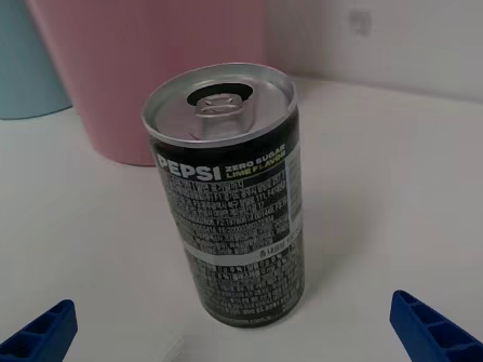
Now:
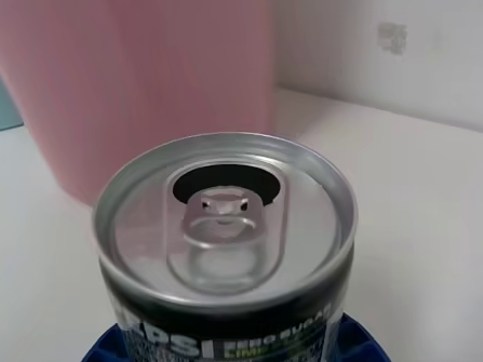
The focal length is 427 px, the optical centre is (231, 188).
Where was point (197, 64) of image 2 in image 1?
[207, 41]
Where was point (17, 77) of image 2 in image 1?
[74, 56]
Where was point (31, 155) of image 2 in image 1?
[74, 130]
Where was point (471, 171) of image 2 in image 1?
[426, 122]
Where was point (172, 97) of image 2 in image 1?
[189, 66]
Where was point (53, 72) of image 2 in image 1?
[102, 50]
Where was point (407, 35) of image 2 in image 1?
[372, 20]
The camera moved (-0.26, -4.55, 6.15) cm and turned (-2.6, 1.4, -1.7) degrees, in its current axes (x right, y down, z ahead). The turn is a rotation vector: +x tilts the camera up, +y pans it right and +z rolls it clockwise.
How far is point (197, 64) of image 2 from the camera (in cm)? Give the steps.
In image 1: (207, 41)
Lens distortion: small
Without the rotation = (207, 41) rotated by (2.6, -1.4, 1.7) degrees = (201, 18)
Disparity in y = 18 − 64 = -46 px
Pixels from centre = 18 − 188 = -170 px
Depth = (focal length × move down − pixels from centre × move ahead) ÷ disparity = (427 × (-4.55) − (-170) × 6.15) ÷ (-46) = (-1942.85 − (-1045.5)) ÷ (-46) = -897.35 ÷ (-46) = 19.5 cm
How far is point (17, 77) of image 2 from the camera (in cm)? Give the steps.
In image 1: (74, 56)
Lens distortion: small
Without the rotation = (74, 56) rotated by (2.6, -1.4, 1.7) degrees = (64, 28)
Disparity in y = 28 − 77 = -49 px
Pixels from centre = 28 − 188 = -160 px
Depth = (focal length × move down − pixels from centre × move ahead) ÷ disparity = (427 × (-4.55) − (-160) × 6.15) ÷ (-49) = (-1942.85 − (-984)) ÷ (-49) = -958.85 ÷ (-49) = 19.6 cm
